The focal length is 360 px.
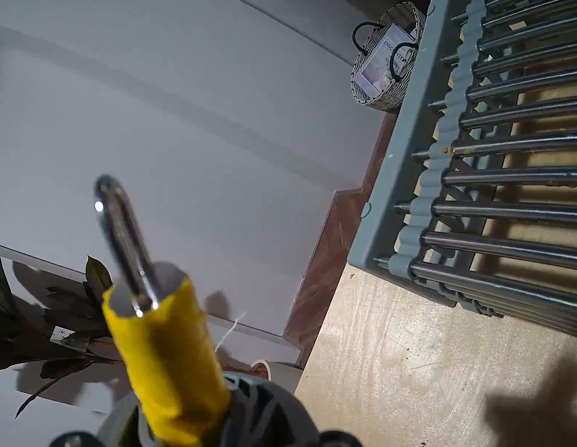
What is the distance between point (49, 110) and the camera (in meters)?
1.298

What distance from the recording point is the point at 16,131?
124.2 cm

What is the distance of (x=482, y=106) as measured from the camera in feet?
0.673

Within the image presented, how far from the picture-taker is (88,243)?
4.514 ft

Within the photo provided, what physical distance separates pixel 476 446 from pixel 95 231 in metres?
1.508

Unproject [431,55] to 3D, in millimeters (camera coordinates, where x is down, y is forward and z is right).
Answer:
(-103, 229, 89)

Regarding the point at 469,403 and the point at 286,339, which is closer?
the point at 469,403

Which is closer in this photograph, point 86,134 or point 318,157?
point 86,134

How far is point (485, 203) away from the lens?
6.66 inches

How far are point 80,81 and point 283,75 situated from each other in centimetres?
84.7

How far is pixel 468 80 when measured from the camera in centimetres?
20.4

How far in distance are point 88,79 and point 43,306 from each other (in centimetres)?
94.2

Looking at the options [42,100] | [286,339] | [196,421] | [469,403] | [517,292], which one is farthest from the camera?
[286,339]

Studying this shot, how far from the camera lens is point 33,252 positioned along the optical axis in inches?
50.12

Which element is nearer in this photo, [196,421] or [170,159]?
[196,421]

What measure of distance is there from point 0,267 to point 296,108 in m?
1.300

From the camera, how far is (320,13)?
6.083ft

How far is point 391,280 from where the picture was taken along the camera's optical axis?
23.2 cm

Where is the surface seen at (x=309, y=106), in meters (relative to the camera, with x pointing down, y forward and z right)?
(-0.511, 1.625, 0.099)

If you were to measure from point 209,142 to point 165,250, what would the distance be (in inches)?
20.60

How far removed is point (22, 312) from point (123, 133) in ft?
2.725

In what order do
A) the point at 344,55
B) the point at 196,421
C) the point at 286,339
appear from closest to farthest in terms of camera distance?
the point at 196,421, the point at 286,339, the point at 344,55

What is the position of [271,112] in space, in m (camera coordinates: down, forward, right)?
(-0.467, 1.544, -0.062)
